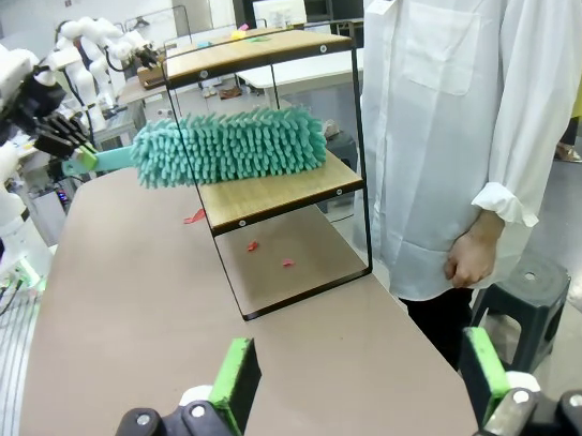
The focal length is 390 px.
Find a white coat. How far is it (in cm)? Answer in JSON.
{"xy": [475, 56], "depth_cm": 50.2}
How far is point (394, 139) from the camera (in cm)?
65.7
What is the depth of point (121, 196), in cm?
90.4
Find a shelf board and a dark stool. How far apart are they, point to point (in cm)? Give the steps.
Shelf board: pixel (249, 200), depth ≈ 47.8 cm
Dark stool: pixel (532, 297), depth ≈ 107.8 cm
Gap in the image plane ≈ 73.9 cm
Depth gap = 107.8 - 47.8 = 60.0 cm
Straight-line distance = √(gap in the image plane² + depth gap²) = √(73.9² + 60.0²) = 95.2 cm
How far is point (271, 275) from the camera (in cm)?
60.3
